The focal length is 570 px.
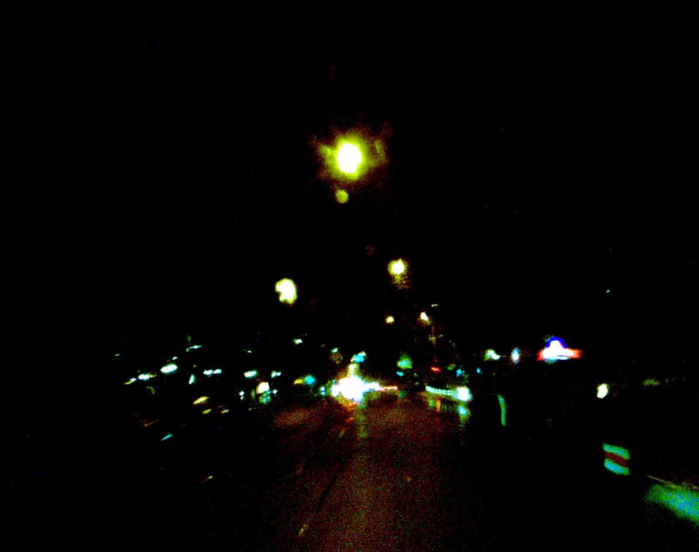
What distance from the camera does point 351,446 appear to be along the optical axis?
497 inches

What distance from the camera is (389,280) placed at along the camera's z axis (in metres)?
47.2

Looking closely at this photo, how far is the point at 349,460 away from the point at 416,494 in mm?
3521

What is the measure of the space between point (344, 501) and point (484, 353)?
118ft

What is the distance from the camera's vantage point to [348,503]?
666cm

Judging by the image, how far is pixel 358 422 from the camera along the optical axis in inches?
786

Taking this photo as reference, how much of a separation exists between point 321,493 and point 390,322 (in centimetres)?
4787

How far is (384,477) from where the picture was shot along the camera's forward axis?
27.6 ft

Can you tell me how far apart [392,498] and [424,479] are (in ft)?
4.59

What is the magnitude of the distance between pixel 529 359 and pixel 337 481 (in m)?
26.5

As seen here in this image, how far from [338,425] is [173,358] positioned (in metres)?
46.2

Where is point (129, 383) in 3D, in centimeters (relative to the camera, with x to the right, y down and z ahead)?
(-1234, 596, 3215)

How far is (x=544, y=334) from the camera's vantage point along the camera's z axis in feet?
106

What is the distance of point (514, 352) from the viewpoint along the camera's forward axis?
3924 centimetres

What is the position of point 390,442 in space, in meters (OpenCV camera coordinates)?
(0.96, 3.87, 13.09)

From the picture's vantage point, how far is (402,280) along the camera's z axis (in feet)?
136

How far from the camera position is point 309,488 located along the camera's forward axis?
300 inches

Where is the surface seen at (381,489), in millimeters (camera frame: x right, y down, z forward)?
(430, 2876, 7443)
